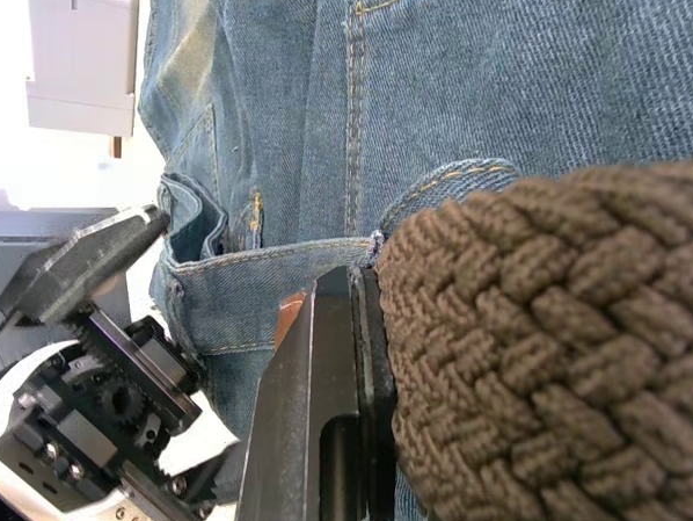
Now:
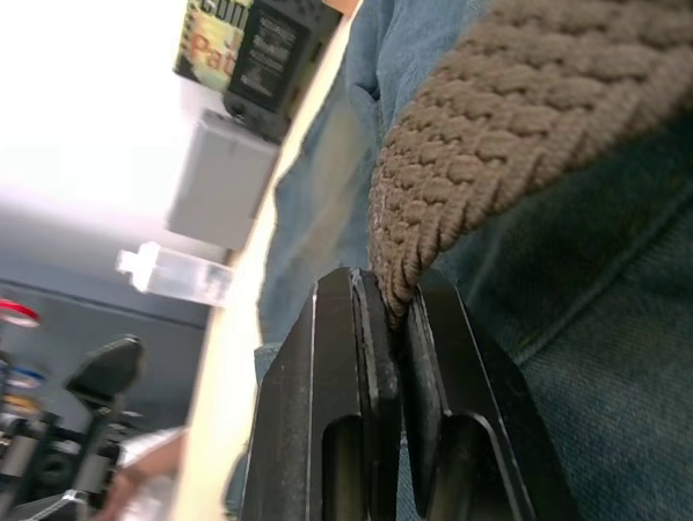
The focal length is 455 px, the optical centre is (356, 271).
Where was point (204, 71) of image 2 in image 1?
out of view
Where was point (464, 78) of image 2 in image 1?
moved
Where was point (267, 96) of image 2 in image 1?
out of view
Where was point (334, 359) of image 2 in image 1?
on the gripper
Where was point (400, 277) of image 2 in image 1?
moved
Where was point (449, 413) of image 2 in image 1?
on the gripper
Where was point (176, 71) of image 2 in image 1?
out of view
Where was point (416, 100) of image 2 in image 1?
moved
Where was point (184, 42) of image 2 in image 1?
out of view
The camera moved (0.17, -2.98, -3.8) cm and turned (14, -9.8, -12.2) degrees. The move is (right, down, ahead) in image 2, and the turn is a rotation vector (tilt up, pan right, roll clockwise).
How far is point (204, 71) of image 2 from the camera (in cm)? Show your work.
Match in image 1: out of view, so can't triangulate
Depth ~ 64.3 cm
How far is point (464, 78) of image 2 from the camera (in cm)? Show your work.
Match in image 1: it moved, so can't triangulate
Depth ~ 6.7 cm
